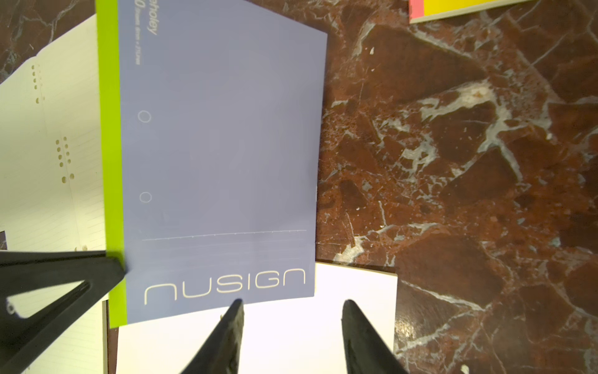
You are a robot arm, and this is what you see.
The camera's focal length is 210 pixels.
Question: If the image were rotated by two quarter turns, would the green strip sit on the left or right?
Answer: right

Question: To help a person at the camera spot the notebook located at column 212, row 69, should I tell them it's left or right of the green strip?
Answer: right

